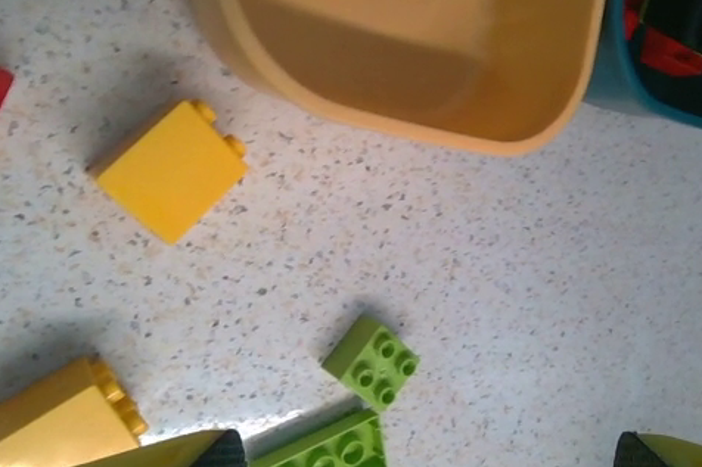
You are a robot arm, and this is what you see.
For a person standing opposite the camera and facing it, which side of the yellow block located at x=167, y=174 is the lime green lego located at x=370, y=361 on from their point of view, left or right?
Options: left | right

left

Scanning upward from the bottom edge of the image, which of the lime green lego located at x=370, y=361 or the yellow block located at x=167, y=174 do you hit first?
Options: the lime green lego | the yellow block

the lime green lego

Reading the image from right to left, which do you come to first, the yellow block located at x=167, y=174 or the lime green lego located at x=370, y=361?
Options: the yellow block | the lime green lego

the lime green lego

